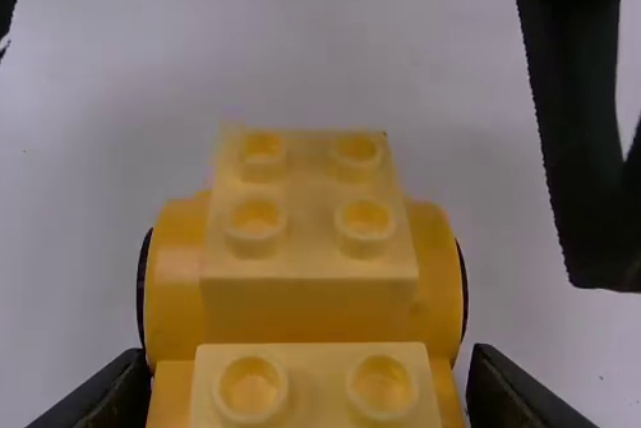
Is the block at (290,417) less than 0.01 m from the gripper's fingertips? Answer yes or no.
no
